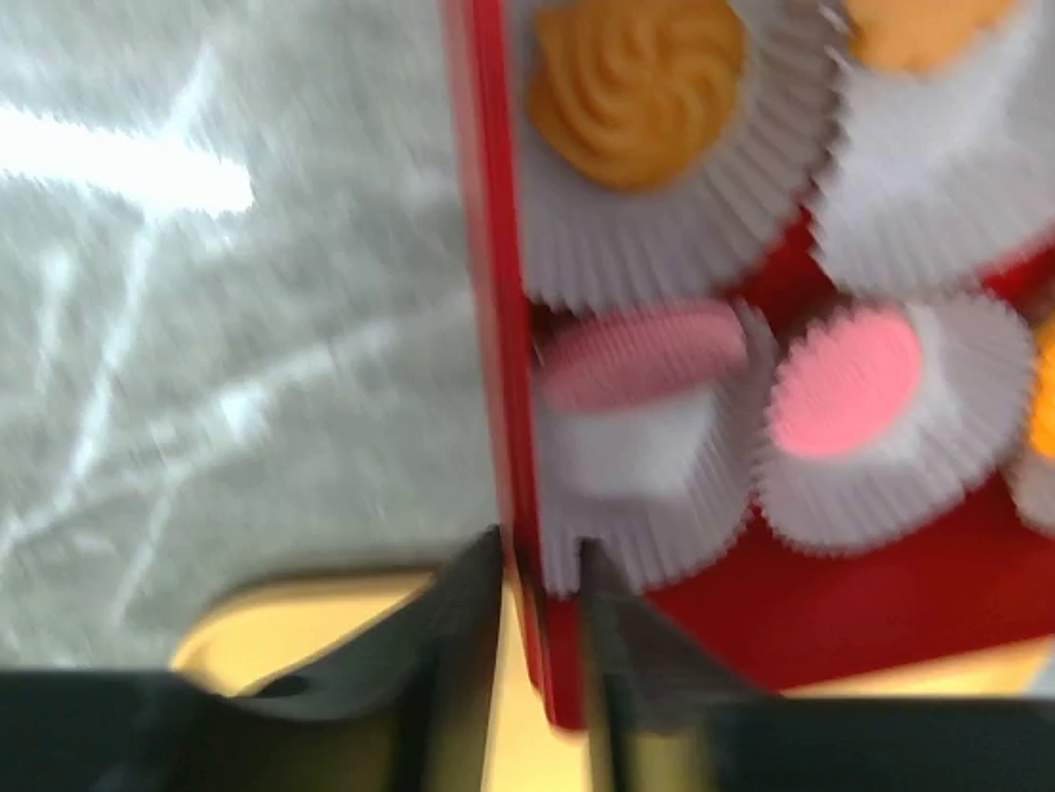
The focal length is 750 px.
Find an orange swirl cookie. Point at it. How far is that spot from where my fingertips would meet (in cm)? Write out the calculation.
Where the fingertips would meet: pixel (540, 551), depth ~ 14.9 cm
Orange swirl cookie: pixel (634, 86), depth ~ 13.2 cm
Forward = object depth - fingertip depth = 13.2 - 14.9 = -1.7 cm
Right of the fingertips ~ 1.7 cm
Down from the fingertips ~ -8.4 cm
Straight-line distance = sqrt(forward**2 + right**2 + down**2) = sqrt((-1.7)**2 + 1.7**2 + (-8.4)**2) = 8.7 cm
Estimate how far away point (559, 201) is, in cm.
14.3
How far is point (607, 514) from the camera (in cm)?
20.0
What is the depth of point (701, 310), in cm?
14.6
